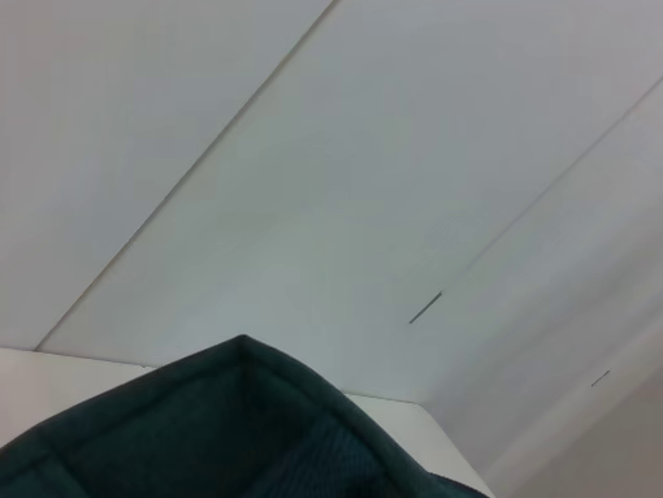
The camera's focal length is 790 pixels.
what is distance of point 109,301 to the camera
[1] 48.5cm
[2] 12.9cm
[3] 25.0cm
[1] 48.5cm
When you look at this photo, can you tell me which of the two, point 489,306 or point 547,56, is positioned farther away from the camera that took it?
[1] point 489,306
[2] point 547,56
[1] point 489,306
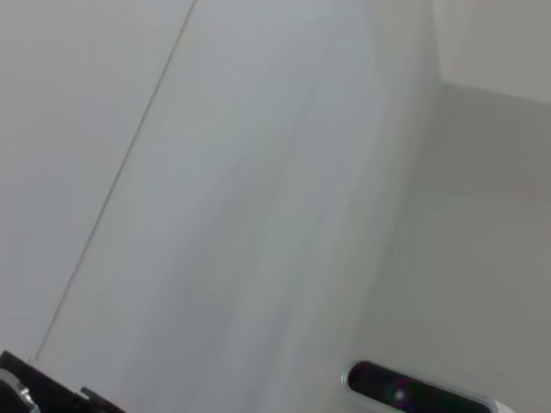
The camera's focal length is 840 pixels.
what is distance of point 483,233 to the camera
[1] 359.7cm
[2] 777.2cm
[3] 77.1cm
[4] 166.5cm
[4] 166.5cm
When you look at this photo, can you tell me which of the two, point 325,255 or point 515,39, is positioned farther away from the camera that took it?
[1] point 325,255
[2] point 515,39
[2] point 515,39
